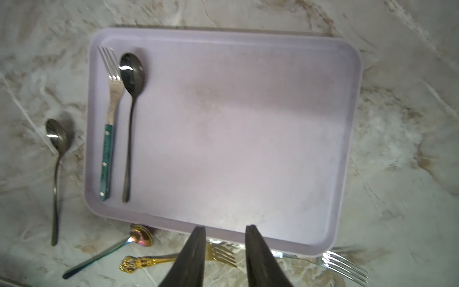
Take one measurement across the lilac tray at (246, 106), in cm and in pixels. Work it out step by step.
Actual span ≈ 38.9 cm
Edge pixels: (88, 111), (348, 151)
Span in the image = √((348 − 88)² + (151 − 111)²) = 263 px
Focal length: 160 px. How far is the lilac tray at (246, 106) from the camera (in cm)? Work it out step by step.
Depth = focal length × actual span ÷ span in the image = 160 × 38.9 ÷ 263 = 23.7 cm
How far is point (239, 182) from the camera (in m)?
0.236
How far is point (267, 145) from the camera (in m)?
0.228
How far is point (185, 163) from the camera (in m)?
0.244
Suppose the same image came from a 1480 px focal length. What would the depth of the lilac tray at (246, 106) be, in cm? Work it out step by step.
Depth = focal length × actual span ÷ span in the image = 1480 × 38.9 ÷ 263 = 218.9 cm
